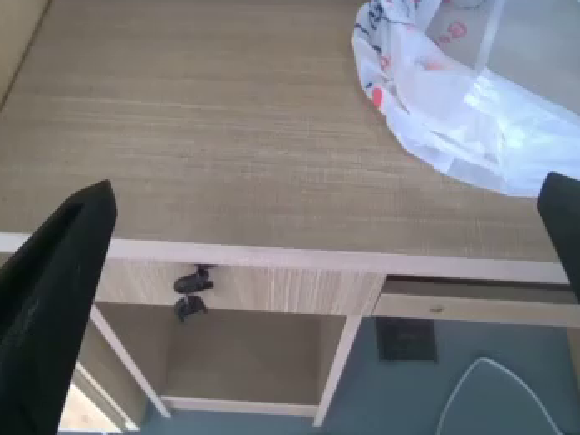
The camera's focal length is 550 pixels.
> Quick one: how much further out is pixel (537,40) than pixel (162,208)?
A: 0.027m B: 0.044m C: 0.114m D: 0.071m
C
> Quick one: how much further out is pixel (439,367) than pixel (426,176)?
A: 0.324m B: 2.581m C: 0.647m D: 1.293m
C
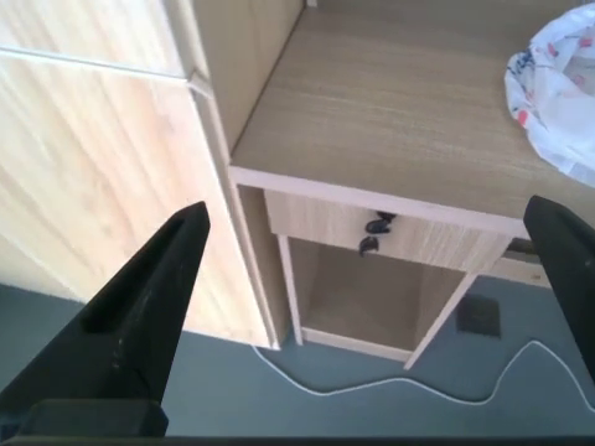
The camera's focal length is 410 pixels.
> Quick one: how much further out is pixel (453,414) than pixel (213,51)?
A: 0.152m B: 0.294m C: 0.567m
C
> Quick one: how much further out is pixel (502,110) than pixel (474,197)?
A: 0.072m B: 0.109m
A
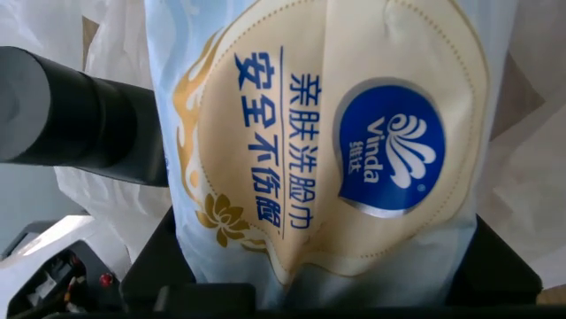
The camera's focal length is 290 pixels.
> Quick one: how much further out is pixel (517,66) than pixel (97,190)?
A: 0.020m B: 0.033m
B
